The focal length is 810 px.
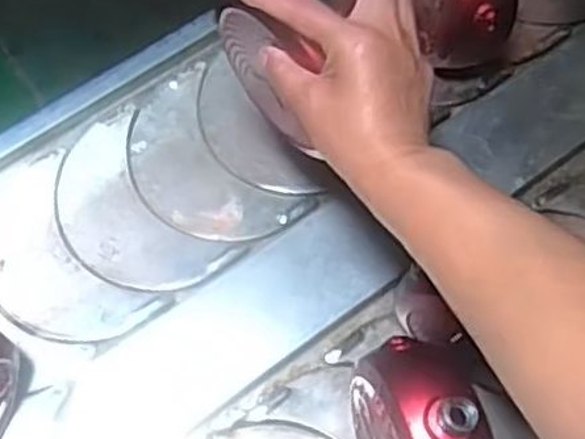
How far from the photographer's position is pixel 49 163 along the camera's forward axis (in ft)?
2.309

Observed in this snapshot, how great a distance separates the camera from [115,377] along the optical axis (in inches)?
25.49

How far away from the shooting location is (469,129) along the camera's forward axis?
29.16 inches

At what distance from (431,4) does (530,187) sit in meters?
0.180

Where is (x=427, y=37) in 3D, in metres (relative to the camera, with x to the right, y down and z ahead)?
(0.115, -0.157, 0.736)

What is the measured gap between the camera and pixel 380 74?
0.457 metres

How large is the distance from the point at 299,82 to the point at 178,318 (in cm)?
26.1

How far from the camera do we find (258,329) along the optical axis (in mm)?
659

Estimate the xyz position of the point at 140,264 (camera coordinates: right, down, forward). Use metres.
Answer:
(-0.131, 0.039, 0.681)

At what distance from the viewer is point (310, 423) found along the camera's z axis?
64.1cm

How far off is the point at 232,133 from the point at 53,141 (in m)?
0.160

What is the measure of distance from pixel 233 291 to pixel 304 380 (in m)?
0.094

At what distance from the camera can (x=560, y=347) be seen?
1.175ft

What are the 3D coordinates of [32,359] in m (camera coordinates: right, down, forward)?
(-0.211, 0.113, 0.635)

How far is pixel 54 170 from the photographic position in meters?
0.702

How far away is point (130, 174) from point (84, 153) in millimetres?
45

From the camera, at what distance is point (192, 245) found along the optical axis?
69.3 cm
